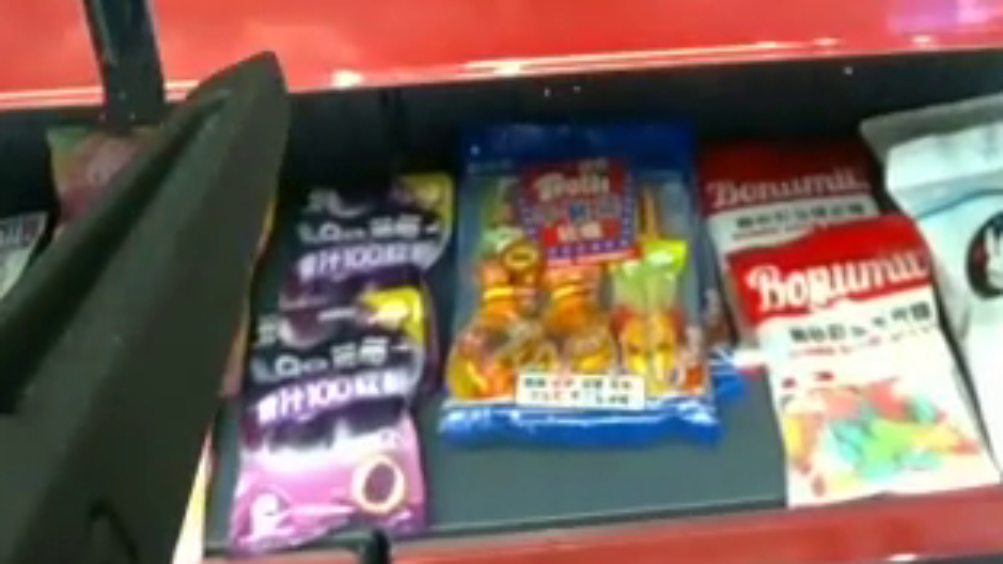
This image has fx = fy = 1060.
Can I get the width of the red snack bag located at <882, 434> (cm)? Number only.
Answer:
11
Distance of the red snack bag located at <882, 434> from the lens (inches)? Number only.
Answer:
24
